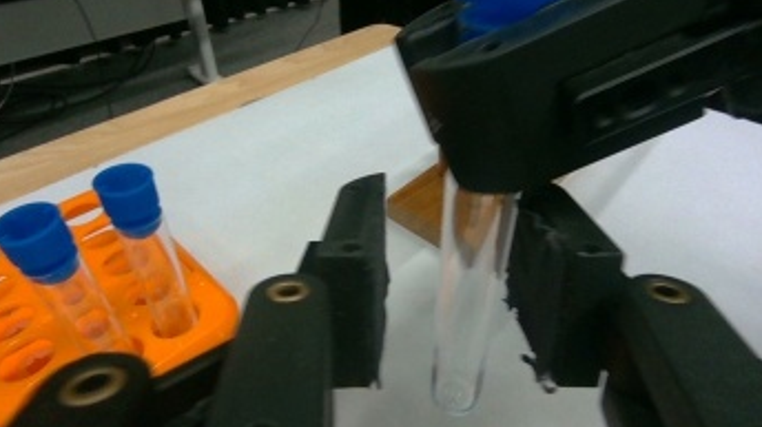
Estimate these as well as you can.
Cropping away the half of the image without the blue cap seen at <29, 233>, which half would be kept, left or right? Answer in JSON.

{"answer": "left"}

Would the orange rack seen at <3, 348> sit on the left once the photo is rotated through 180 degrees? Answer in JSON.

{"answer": "no"}

